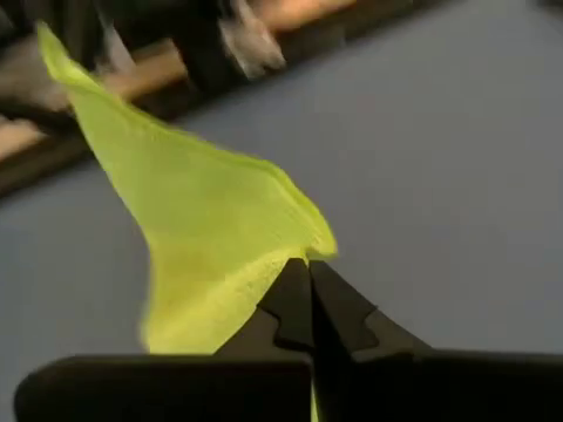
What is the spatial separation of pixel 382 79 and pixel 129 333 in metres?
0.391

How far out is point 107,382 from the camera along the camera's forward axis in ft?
0.108

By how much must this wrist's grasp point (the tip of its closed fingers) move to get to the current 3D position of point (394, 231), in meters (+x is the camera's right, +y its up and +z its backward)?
(0.090, 0.002, -0.219)

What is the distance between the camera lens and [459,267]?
0.972 ft

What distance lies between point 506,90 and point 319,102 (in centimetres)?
19.7

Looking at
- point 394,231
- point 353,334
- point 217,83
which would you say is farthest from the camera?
point 217,83

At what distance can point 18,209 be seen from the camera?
0.458 metres

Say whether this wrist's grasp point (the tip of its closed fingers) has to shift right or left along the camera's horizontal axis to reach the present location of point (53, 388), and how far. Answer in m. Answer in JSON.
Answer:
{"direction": "left", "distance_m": 0.026}

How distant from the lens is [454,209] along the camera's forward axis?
1.082ft

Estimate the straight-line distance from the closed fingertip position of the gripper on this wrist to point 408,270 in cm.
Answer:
21.7

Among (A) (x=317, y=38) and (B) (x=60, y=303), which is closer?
(B) (x=60, y=303)

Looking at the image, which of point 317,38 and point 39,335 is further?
point 317,38

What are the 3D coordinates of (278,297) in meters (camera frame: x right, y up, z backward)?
(-0.001, -0.018, -0.079)

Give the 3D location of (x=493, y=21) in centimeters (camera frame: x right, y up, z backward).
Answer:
(26.6, 23.9, -48.7)

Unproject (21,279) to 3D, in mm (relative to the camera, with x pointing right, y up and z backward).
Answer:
(-274, -72, -384)

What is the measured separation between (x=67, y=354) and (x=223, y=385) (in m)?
0.356

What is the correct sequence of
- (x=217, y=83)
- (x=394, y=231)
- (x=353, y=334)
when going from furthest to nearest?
1. (x=217, y=83)
2. (x=394, y=231)
3. (x=353, y=334)

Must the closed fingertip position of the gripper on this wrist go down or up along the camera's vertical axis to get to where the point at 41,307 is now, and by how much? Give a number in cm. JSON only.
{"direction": "down", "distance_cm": 7.5}

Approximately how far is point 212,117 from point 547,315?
39.5 cm

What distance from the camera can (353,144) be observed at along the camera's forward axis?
40.2 centimetres

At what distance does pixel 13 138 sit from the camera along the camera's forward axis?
0.519 m

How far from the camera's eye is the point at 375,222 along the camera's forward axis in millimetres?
338

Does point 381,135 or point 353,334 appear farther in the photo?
point 381,135

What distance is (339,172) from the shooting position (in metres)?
0.382

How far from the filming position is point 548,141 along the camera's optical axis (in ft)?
1.163

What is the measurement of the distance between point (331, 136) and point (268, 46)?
0.147m

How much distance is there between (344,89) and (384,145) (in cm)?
11.1
